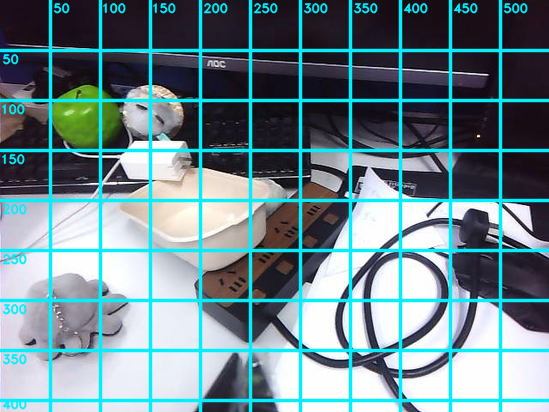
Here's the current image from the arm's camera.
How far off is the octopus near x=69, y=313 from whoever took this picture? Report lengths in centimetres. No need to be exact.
35 cm
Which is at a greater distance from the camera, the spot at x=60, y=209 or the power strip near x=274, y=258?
the spot at x=60, y=209
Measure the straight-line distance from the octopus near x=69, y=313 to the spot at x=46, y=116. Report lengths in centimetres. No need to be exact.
39 cm
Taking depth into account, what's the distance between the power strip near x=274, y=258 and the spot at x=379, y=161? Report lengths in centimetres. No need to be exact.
25 cm
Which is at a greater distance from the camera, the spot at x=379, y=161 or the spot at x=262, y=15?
the spot at x=379, y=161
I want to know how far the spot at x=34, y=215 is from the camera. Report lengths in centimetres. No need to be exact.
50 cm
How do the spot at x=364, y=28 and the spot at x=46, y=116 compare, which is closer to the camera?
the spot at x=364, y=28
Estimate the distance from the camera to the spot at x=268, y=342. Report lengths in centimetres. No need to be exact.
36 cm
